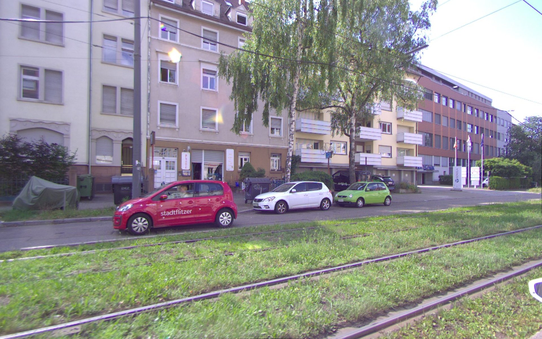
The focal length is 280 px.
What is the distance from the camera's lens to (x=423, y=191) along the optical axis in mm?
26844

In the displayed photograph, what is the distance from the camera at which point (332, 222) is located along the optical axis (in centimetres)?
831

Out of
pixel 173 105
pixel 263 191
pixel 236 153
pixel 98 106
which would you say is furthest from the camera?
pixel 236 153

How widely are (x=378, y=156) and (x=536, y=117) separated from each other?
157ft

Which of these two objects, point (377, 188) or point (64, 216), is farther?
point (377, 188)

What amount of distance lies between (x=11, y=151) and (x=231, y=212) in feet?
38.0

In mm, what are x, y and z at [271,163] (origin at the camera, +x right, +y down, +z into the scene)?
(-163, -797, 29747)

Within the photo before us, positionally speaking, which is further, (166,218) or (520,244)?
(166,218)

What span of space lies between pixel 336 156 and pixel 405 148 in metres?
13.4

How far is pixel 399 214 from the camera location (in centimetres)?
1040

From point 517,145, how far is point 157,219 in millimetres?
70876

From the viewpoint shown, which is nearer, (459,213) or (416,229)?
(416,229)

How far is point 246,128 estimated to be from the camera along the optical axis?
2545 centimetres

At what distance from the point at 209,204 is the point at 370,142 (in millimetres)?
28702

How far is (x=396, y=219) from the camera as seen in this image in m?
9.15

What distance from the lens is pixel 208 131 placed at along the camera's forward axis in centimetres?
2317

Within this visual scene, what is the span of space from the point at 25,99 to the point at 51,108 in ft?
4.12

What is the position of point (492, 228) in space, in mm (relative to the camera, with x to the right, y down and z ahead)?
(6096, 1527, 7726)

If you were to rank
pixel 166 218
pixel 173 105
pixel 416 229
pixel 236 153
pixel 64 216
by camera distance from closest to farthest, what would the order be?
pixel 416 229 < pixel 166 218 < pixel 64 216 < pixel 173 105 < pixel 236 153

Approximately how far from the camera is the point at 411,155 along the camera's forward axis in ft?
116

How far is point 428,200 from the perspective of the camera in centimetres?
1826

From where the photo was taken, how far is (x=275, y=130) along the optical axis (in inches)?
1060

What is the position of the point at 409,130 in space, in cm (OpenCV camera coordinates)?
(1729, -492, 3517)
